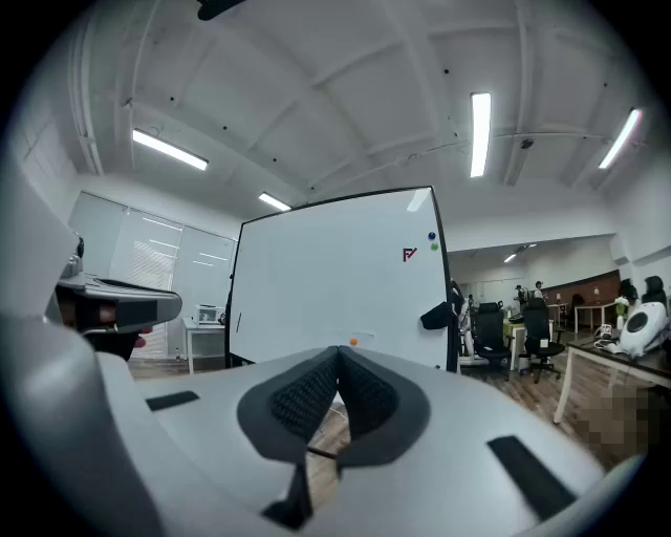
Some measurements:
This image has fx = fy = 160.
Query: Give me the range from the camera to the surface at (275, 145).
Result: 2.415 metres
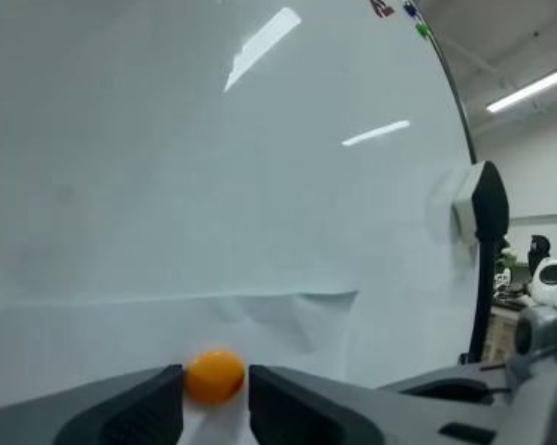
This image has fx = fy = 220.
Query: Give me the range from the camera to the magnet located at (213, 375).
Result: 0.104 metres
